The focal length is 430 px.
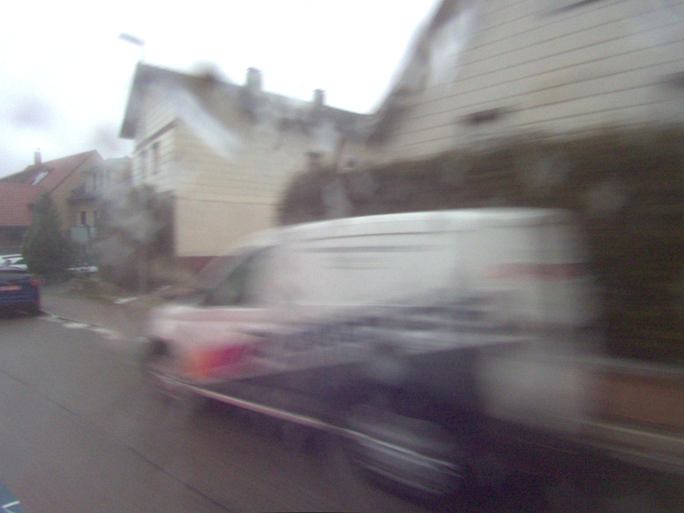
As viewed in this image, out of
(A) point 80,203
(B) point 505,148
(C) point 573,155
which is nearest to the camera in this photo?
(C) point 573,155

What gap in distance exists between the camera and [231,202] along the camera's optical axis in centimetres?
1606

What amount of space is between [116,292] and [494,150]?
14043 millimetres

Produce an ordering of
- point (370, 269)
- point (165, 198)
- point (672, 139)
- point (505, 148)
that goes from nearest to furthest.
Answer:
1. point (370, 269)
2. point (672, 139)
3. point (505, 148)
4. point (165, 198)

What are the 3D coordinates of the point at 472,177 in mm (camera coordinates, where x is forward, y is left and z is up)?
(6007, -1788, 1056)

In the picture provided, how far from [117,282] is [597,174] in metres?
14.3

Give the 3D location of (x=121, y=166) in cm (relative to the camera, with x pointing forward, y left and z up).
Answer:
(3020, 1614, 637)

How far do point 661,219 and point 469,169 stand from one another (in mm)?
2222

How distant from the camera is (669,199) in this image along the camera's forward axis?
4.60 m

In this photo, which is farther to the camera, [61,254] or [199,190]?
[61,254]

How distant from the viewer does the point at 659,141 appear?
4.80 metres

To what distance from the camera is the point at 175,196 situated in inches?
580

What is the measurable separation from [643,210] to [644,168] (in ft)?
1.45

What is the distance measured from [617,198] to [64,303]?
1669 centimetres

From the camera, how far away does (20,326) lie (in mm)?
10636

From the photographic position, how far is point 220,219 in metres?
15.6

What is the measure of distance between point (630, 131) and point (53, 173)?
48.4 m

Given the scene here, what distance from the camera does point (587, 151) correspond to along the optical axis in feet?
16.6

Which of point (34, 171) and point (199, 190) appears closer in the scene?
point (199, 190)

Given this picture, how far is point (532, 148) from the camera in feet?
18.1

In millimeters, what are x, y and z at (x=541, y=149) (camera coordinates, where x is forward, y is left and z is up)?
(5409, -2435, 1281)

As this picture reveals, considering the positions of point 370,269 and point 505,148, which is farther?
point 505,148

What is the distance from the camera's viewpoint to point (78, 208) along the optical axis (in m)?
36.5
